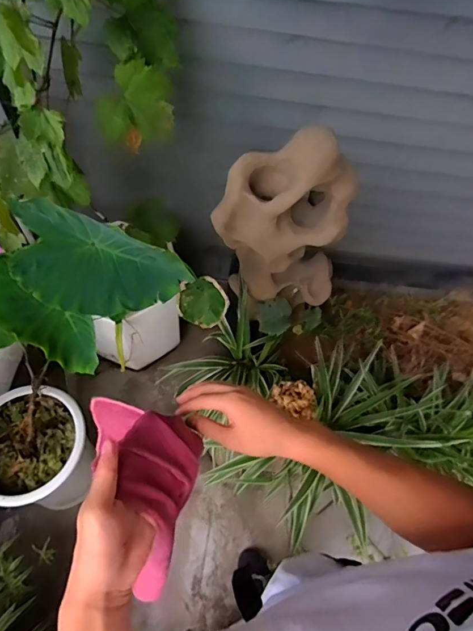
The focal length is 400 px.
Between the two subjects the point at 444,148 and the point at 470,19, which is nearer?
the point at 470,19

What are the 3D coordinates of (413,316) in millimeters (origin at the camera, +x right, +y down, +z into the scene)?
(732, 7, 1666)

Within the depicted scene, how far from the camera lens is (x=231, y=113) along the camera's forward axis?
4.329 ft

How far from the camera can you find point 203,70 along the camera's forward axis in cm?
121.5

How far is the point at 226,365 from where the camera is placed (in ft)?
4.34

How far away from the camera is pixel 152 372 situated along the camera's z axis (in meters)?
1.58

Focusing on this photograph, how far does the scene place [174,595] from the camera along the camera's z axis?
1222mm

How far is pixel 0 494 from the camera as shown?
100.7cm

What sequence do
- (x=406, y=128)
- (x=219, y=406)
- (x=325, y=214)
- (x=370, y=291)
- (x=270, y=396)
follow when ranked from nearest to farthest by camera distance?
(x=219, y=406)
(x=325, y=214)
(x=270, y=396)
(x=406, y=128)
(x=370, y=291)

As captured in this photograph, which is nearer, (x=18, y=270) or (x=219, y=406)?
(x=219, y=406)

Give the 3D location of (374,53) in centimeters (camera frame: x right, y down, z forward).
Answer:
(38.4, -73.0, 112.9)

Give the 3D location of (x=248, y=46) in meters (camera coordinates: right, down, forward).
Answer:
(0.033, -0.773, 1.164)

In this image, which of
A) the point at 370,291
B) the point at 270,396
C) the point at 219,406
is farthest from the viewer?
the point at 370,291

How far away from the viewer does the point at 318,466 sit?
17.38 inches

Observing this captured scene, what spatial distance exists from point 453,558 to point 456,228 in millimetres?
1509

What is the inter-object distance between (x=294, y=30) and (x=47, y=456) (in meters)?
1.35

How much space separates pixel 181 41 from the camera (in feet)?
3.71

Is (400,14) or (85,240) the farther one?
(400,14)

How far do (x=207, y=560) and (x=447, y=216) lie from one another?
1.49 metres

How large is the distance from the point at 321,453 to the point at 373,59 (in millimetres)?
1167

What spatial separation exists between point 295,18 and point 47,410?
1284 millimetres

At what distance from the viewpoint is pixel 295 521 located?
1130 millimetres

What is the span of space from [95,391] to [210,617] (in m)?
0.82
